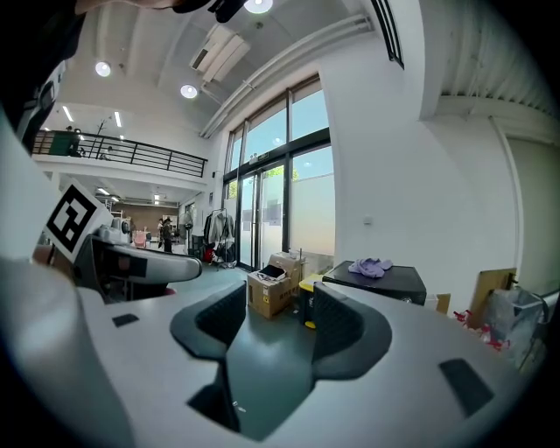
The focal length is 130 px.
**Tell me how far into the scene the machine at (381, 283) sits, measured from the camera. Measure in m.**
About 0.572 metres.

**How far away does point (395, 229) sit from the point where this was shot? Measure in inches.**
About 42.7 inches.

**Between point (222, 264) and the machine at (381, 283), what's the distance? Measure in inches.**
About 128.0 inches.

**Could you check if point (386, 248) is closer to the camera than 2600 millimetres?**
Yep.

